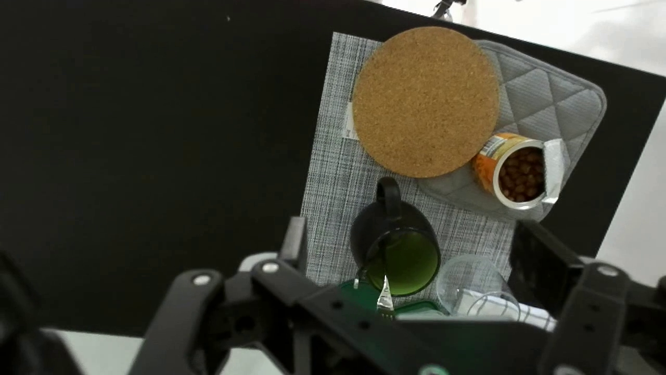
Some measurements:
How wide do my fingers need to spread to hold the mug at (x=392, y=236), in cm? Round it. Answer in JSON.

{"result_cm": 10}

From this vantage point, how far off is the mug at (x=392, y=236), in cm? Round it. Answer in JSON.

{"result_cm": 42}

